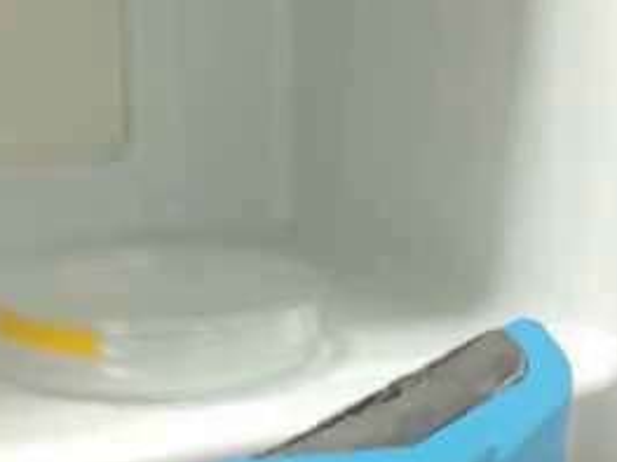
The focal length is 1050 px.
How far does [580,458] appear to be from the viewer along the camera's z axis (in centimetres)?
28.7

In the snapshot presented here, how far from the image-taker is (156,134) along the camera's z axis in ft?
1.73

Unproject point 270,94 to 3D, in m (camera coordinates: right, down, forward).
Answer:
(-0.019, -0.069, 0.538)

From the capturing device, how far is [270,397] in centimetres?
28.5

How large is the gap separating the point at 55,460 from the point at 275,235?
0.29m

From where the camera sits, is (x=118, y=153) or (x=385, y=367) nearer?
(x=385, y=367)

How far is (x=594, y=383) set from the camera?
0.939 feet

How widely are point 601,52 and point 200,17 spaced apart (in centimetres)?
28.3

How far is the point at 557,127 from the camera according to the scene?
300 millimetres

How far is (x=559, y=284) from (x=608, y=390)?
3.4cm

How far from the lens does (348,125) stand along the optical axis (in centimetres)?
46.0

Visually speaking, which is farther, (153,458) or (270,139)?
(270,139)

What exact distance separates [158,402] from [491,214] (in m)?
0.12

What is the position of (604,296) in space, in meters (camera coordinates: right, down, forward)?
(0.082, 0.018, 0.288)

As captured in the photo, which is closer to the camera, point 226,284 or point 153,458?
point 153,458

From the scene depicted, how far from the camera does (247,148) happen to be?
1.768 feet

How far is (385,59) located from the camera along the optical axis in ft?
1.37
